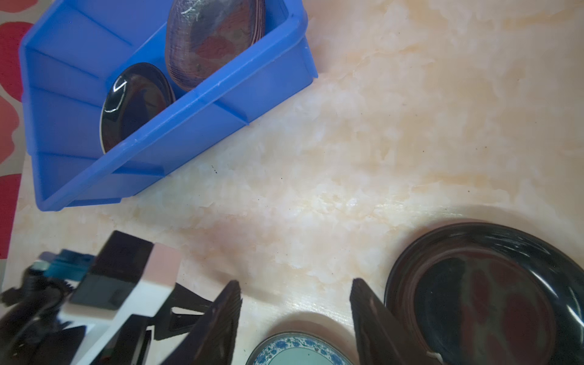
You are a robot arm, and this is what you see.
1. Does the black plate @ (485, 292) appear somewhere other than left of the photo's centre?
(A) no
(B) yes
B
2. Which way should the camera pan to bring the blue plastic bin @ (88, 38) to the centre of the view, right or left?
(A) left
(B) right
A
